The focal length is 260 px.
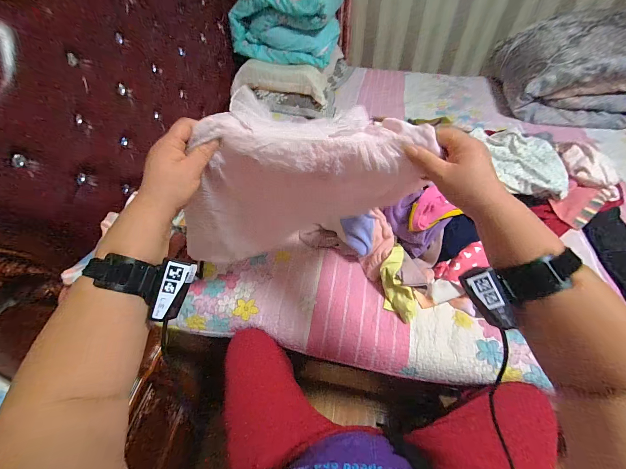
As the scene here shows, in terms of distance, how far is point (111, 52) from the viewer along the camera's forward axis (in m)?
0.747

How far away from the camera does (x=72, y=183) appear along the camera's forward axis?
70.9 cm

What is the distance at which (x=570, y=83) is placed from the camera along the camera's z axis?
105.0 cm

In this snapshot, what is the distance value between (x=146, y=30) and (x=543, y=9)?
2.192m

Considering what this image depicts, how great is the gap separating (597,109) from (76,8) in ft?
5.871

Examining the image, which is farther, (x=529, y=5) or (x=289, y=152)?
(x=529, y=5)

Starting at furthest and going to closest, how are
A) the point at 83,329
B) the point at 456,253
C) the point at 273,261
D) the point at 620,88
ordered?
the point at 620,88 → the point at 273,261 → the point at 456,253 → the point at 83,329

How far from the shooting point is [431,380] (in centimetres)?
61.8

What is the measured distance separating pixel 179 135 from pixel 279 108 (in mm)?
1077

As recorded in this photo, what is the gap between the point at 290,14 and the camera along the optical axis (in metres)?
1.086

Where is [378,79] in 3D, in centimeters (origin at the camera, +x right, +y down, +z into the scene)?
(37.6, -89.2, 152.4)

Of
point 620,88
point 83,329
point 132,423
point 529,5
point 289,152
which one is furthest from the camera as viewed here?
point 529,5

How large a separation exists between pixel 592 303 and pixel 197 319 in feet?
2.379

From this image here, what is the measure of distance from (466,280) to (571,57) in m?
1.306

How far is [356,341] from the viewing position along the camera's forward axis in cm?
63.6

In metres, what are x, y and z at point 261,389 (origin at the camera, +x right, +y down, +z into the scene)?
(-0.103, 0.311, 0.530)

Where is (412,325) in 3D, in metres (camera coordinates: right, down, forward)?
(0.239, 0.220, 0.635)

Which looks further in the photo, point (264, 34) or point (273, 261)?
point (264, 34)

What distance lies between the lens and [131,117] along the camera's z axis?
832 mm

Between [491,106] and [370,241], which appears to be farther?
[491,106]

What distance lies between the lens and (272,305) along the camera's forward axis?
0.669 meters

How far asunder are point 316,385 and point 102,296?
2.921 feet

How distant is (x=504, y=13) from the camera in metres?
1.673
